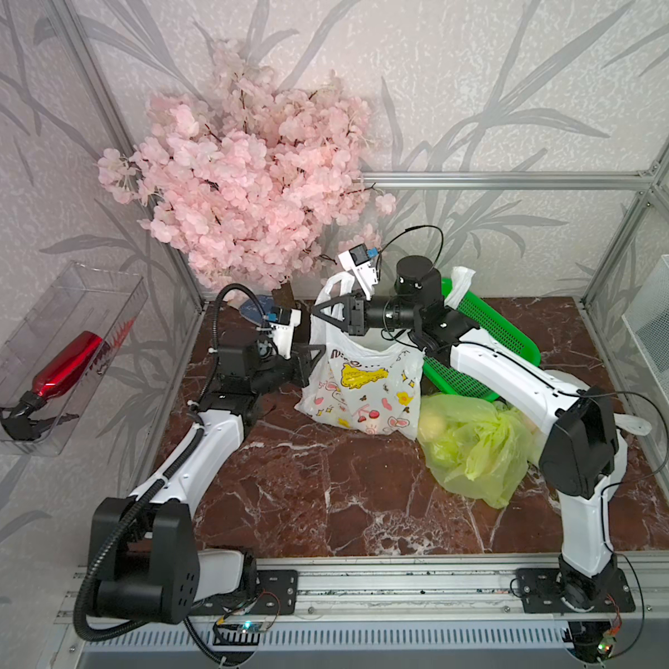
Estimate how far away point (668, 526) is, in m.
0.827
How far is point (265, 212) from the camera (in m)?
0.784
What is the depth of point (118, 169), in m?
0.704
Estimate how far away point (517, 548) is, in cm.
80.1
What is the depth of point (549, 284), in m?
1.242
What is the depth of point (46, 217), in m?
0.707
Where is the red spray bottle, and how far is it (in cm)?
(63, 371), 64.3 cm
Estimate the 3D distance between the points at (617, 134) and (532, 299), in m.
0.480
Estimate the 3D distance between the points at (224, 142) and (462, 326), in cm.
45.6
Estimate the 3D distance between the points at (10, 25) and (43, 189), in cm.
24.2
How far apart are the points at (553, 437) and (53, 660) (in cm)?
89.5
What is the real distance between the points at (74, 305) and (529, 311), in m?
1.113
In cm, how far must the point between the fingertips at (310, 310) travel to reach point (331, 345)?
8.2
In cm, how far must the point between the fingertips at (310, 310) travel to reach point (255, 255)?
19.7
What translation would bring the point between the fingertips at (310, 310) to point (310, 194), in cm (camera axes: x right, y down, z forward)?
-0.3, -21.1, 2.1
